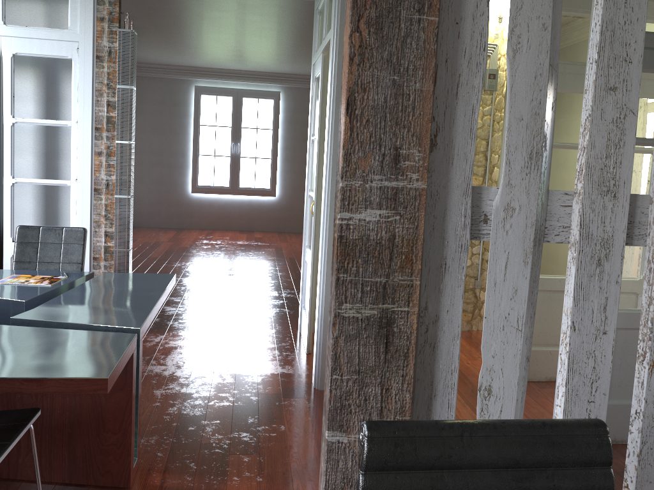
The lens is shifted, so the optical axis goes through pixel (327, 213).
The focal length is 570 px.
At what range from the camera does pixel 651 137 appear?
675 cm

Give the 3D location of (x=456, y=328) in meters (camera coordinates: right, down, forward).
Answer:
(0.28, 0.25, 1.23)

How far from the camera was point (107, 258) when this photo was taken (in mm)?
4209

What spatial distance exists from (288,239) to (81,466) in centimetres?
765

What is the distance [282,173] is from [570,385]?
974cm

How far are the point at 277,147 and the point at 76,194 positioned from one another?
6.70 m

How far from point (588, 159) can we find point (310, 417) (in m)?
2.39

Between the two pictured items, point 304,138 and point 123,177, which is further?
point 304,138

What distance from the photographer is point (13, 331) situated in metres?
2.34

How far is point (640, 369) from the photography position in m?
1.31

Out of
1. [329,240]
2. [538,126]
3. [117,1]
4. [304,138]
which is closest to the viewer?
[538,126]

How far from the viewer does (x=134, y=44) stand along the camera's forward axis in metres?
4.07

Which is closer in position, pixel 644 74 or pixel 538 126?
pixel 538 126

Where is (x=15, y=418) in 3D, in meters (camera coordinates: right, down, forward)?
(-1.10, 0.73, 2.00)

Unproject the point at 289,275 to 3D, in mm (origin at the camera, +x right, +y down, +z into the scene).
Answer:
(-460, 762, 6959)

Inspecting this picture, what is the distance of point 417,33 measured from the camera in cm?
112

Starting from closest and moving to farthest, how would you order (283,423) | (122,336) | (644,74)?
1. (122,336)
2. (283,423)
3. (644,74)

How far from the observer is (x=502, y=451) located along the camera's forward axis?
0.90 metres

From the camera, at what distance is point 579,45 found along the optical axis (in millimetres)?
5814

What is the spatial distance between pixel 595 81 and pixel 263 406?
2649 millimetres

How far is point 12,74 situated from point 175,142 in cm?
656

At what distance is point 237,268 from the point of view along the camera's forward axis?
7.18m
